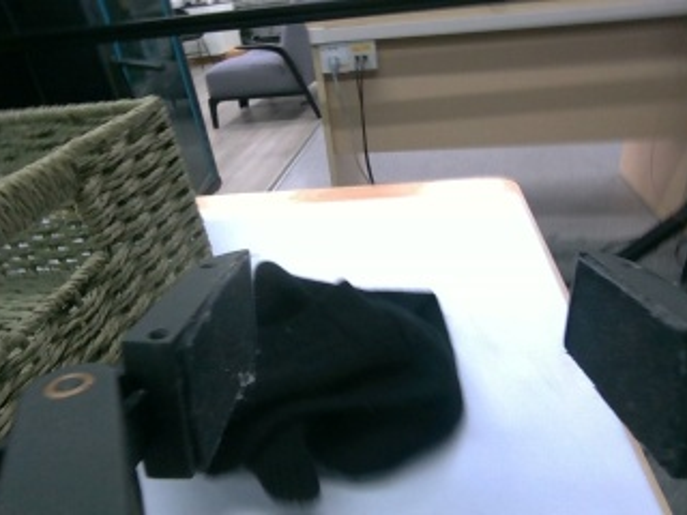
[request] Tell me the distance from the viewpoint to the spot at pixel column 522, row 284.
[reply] 0.270 meters
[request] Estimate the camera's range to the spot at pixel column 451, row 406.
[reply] 0.195 meters
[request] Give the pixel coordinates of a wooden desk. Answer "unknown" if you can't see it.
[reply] column 522, row 89
